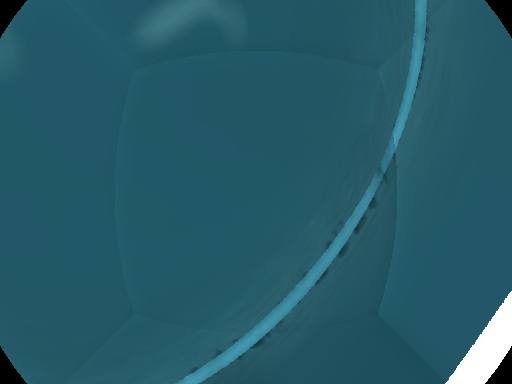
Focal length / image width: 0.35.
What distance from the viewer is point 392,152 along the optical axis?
1088mm

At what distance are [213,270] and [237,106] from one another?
104 mm

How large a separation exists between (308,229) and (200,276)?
19.1 cm

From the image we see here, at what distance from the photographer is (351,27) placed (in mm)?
80

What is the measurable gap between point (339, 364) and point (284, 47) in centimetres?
10.3

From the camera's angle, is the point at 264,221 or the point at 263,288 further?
the point at 263,288

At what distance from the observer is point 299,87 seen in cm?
8.1

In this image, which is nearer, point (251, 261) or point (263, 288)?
point (251, 261)

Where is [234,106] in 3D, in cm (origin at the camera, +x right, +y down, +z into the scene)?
(-0.8, -3.2, 6.2)

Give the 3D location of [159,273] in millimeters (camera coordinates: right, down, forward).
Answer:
(-50, 42, 77)

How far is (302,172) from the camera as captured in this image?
135 mm

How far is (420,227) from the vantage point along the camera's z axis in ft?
0.099

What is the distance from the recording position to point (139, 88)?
36 millimetres

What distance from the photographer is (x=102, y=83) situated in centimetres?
2.7

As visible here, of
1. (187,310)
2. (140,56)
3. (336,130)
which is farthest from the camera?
(336,130)

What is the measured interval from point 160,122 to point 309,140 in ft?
0.323

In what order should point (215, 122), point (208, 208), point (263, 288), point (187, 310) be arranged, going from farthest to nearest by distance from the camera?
point (263, 288), point (187, 310), point (208, 208), point (215, 122)

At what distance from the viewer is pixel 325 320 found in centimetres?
5.7

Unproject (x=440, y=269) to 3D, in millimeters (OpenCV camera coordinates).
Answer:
(26, 11, 14)

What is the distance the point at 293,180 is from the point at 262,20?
0.344 feet

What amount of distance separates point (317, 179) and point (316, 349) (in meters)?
0.153

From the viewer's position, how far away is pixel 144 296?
0.076 meters

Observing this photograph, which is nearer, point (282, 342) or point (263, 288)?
point (282, 342)
